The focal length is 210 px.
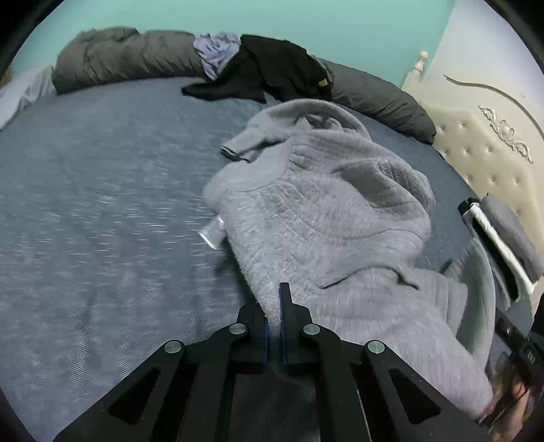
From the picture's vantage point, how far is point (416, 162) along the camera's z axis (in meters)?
0.596

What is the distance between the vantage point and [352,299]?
0.128 m

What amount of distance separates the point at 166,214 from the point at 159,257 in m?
0.051

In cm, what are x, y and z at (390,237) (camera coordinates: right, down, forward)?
(10.3, 0.5, 16.1)

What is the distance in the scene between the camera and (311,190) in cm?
20.7

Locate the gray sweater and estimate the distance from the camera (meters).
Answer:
(326,217), 0.186 meters

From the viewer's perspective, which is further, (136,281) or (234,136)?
(234,136)

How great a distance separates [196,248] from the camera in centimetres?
18.7

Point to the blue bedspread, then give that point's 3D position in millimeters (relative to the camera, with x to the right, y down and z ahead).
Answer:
(101, 211), at (-185, -21, 172)

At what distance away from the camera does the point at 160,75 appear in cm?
46.5

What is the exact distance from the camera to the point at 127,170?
21.7 cm

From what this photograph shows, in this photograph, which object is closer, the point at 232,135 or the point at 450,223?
the point at 232,135

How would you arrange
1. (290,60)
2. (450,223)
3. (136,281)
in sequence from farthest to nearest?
(290,60) → (450,223) → (136,281)

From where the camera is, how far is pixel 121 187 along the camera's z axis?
199mm

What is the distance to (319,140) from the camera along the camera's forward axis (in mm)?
243

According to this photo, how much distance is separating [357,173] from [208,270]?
0.185m

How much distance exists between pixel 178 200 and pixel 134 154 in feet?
0.402

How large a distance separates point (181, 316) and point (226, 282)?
0.051m

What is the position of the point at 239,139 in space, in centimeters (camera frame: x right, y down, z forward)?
(-4.9, -13.7, 29.3)
